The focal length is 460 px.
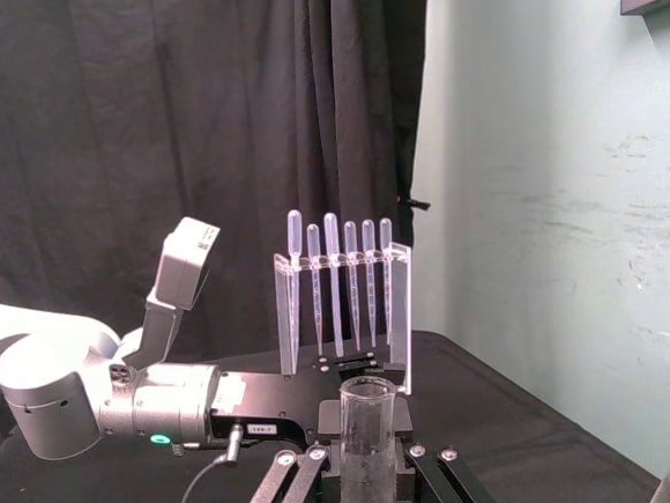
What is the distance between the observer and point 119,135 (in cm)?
113.5

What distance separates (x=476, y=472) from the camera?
1.461ft

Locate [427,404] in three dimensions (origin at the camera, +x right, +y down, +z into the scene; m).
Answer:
(0.119, 0.196, 0.581)

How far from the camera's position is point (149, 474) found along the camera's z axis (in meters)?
0.470

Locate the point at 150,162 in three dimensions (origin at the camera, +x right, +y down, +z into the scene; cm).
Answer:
(-47.0, -22.7, 115.6)

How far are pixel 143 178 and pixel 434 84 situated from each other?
33.48 inches

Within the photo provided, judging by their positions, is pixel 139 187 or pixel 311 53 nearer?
pixel 311 53

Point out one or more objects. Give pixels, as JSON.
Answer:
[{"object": "test tube", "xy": [369, 426]}]

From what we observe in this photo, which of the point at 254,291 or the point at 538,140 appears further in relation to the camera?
the point at 254,291

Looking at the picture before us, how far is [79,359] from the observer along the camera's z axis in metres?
0.326

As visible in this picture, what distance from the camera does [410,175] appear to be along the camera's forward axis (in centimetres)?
123.1

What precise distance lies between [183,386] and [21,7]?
1169 mm

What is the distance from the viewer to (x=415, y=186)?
152.1 cm

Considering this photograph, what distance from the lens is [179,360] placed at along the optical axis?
125.2cm

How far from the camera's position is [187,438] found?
333 millimetres

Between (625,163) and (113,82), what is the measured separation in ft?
3.673

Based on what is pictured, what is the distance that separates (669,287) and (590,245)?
0.161 meters

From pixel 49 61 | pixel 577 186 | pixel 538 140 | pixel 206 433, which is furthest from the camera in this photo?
pixel 49 61
